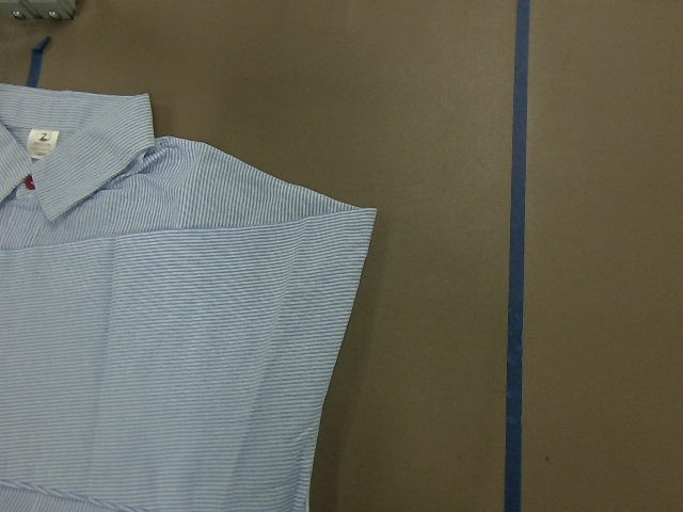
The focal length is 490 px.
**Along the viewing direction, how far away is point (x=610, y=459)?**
Close to 12.1 inches.

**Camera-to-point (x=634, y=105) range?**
Depth: 14.3 inches.

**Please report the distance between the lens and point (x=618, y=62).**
Point (x=618, y=62) sits about 14.6 inches away.

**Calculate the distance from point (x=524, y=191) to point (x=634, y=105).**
Approximately 4.2 inches.

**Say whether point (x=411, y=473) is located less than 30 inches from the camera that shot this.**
yes

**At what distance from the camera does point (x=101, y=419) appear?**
Point (x=101, y=419) sits about 13.4 inches away.

